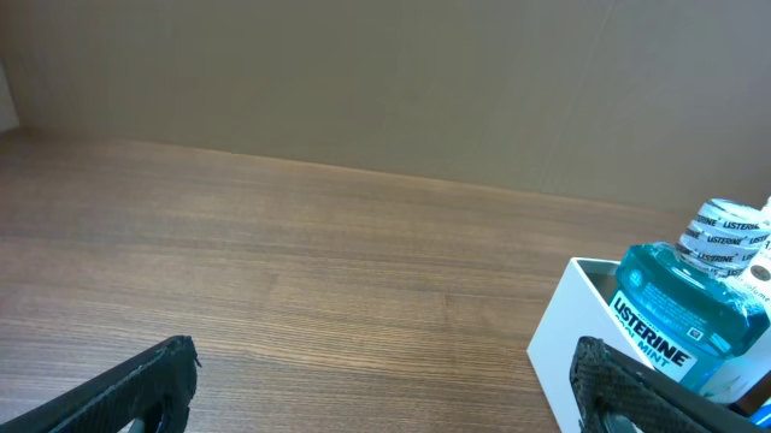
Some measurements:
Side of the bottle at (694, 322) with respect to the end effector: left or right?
Right
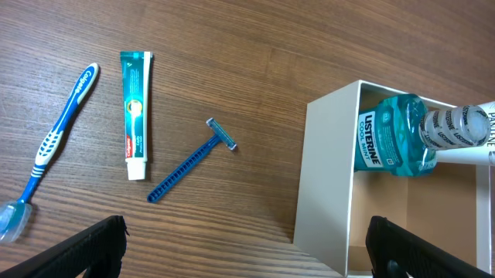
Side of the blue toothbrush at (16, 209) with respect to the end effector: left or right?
Left
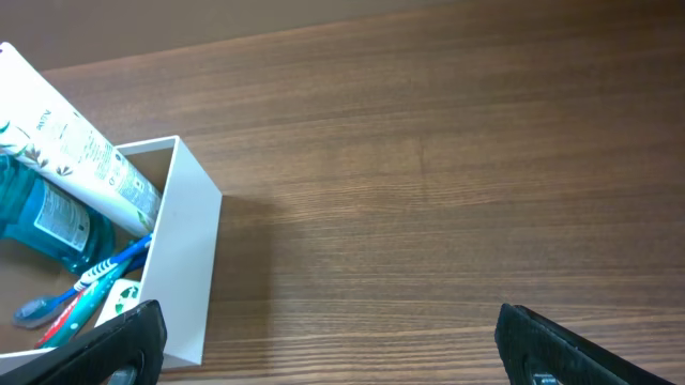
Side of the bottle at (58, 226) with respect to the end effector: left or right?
Left
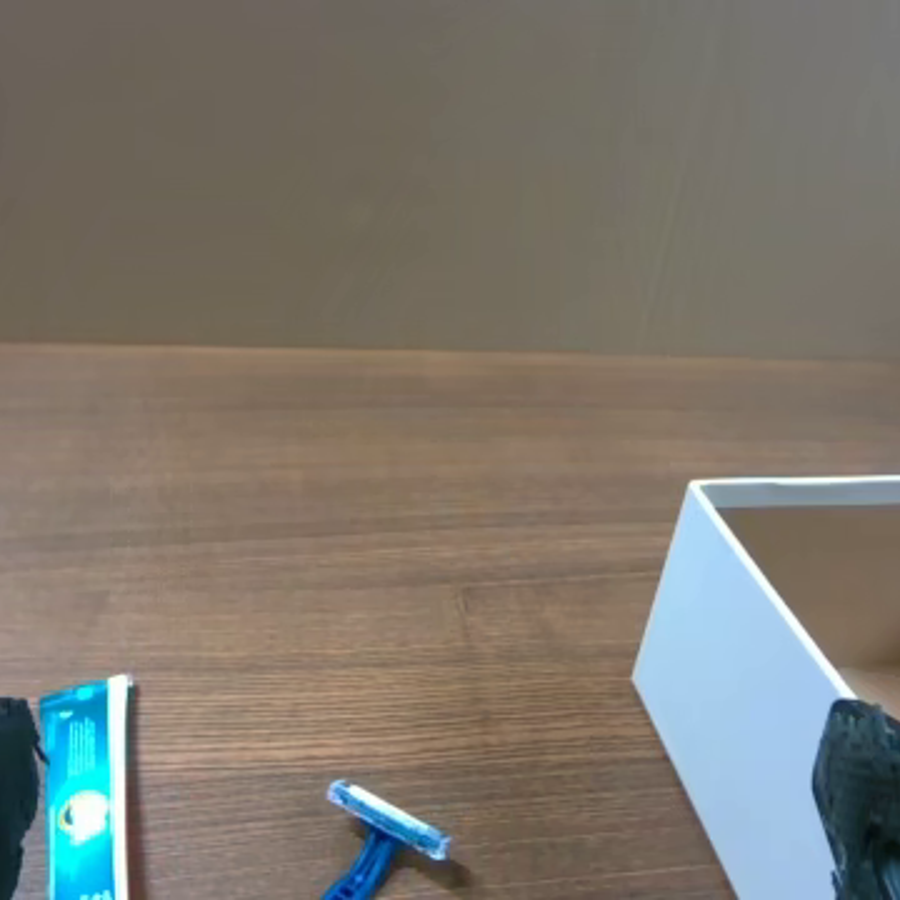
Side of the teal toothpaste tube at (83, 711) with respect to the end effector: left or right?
Left
